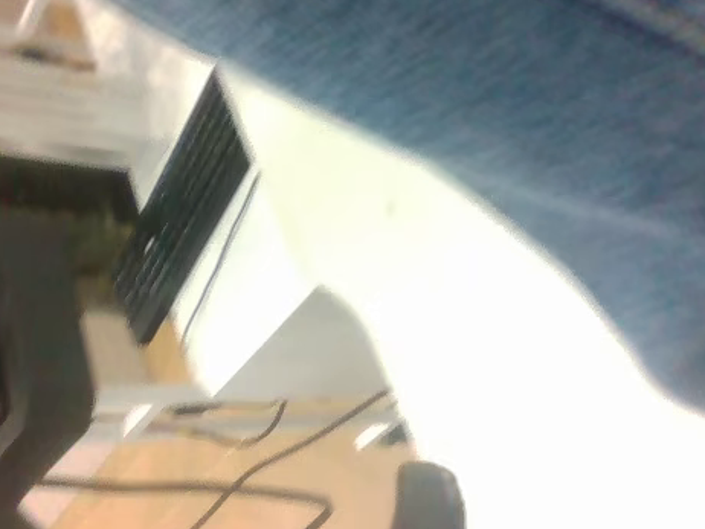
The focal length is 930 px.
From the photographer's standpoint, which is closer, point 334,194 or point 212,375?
point 334,194

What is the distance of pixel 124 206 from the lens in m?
1.305

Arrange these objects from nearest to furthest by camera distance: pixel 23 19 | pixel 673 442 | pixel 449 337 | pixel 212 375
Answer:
pixel 673 442 → pixel 449 337 → pixel 212 375 → pixel 23 19

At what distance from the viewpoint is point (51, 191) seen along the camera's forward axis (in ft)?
4.070

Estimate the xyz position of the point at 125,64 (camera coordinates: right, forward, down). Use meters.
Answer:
(-0.322, 1.321, -0.285)

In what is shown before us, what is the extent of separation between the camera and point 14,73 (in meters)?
1.233

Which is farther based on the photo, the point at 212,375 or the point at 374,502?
the point at 374,502

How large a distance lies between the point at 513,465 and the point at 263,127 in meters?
0.182

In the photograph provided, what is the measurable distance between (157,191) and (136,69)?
216 millimetres

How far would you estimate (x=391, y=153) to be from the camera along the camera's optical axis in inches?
12.76

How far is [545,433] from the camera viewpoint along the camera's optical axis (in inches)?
10.58

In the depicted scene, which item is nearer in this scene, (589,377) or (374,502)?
(589,377)

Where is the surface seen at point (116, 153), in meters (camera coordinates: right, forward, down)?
(-0.318, 1.247, -0.150)

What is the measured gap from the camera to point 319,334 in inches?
40.56

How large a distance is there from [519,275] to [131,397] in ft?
3.096

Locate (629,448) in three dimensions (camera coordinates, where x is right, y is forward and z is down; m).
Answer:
(0.073, 0.247, 0.049)

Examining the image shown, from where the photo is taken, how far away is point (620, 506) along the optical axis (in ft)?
0.817

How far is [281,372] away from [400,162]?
2.612 ft

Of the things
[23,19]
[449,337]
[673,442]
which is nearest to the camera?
[673,442]

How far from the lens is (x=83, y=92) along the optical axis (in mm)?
1285

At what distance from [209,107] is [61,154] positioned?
0.251 metres

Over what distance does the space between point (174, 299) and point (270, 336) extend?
20.7 centimetres

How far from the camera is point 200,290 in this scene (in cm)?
111.9
